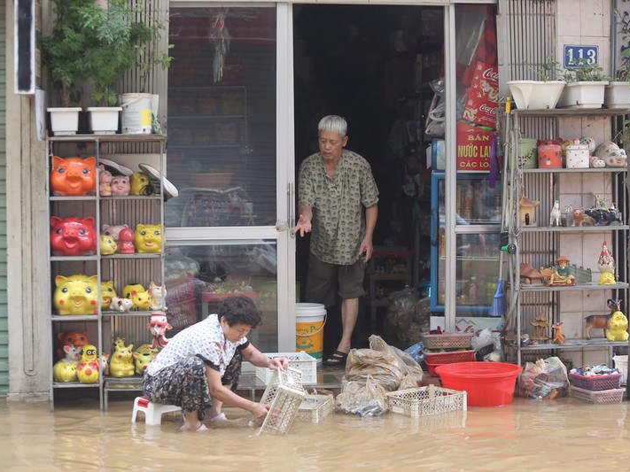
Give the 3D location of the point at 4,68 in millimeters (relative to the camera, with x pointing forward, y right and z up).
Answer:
(14923, -2386, 1289)

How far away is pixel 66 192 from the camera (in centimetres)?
1422

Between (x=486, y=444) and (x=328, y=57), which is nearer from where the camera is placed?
(x=486, y=444)

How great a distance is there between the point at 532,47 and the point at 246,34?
2332 mm

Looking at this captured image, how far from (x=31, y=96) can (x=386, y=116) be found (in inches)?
307

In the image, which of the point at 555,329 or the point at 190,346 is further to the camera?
the point at 555,329

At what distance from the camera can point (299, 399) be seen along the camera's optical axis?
496 inches

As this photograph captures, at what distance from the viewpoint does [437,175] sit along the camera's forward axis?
16.8 meters

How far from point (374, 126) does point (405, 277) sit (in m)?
2.34

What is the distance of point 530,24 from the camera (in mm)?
15833

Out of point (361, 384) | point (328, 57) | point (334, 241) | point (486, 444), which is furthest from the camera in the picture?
point (328, 57)

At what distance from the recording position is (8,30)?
14821 mm

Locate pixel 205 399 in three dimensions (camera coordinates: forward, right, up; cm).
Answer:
(1256, -71, -106)

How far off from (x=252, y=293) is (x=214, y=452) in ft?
13.8

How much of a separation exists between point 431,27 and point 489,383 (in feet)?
17.6

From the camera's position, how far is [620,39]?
15.9m

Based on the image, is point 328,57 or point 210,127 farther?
point 328,57

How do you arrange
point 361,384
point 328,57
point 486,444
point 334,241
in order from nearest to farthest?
1. point 486,444
2. point 361,384
3. point 334,241
4. point 328,57

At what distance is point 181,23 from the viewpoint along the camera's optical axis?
615 inches

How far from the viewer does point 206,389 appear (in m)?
12.5

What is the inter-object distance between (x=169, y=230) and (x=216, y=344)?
10.3 ft

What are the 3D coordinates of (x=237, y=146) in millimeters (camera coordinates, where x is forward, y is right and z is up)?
(15818, -636, 730)

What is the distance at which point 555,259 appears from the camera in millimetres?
15951
